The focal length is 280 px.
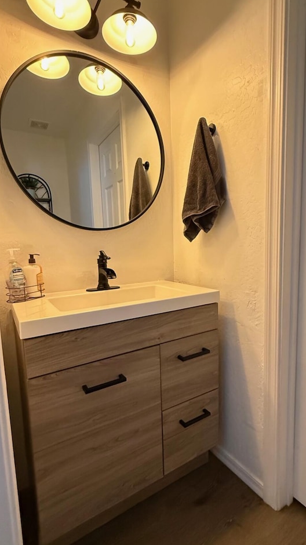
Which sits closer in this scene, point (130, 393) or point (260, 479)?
point (130, 393)

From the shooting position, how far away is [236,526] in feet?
3.47

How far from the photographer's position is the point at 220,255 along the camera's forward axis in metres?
1.31

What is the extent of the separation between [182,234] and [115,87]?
2.59 feet

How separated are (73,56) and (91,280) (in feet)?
3.30

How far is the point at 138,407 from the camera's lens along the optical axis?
1.01 meters

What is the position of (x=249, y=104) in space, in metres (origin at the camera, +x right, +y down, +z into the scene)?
(0.38, -0.65, 1.10)

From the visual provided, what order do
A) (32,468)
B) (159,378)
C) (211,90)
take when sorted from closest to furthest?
(32,468)
(159,378)
(211,90)

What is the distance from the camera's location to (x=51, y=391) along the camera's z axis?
2.76ft

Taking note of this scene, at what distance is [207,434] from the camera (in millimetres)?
1236

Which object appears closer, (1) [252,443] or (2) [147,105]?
(1) [252,443]

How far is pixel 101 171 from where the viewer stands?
53.9 inches

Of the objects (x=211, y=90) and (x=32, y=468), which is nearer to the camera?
(x=32, y=468)

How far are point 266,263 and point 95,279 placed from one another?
2.59 feet

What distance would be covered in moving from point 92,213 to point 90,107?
1.61 feet

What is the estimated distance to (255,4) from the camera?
1035mm

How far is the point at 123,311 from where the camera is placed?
3.08 feet

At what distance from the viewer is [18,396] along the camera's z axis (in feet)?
3.86

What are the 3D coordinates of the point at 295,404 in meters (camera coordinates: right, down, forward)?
(0.58, 0.54, 1.12)

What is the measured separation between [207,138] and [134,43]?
1.87 ft

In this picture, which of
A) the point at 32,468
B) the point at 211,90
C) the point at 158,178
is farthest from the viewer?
the point at 158,178

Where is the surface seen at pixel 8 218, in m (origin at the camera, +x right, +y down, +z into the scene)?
(-0.60, -0.22, 1.16)

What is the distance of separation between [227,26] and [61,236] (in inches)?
44.1
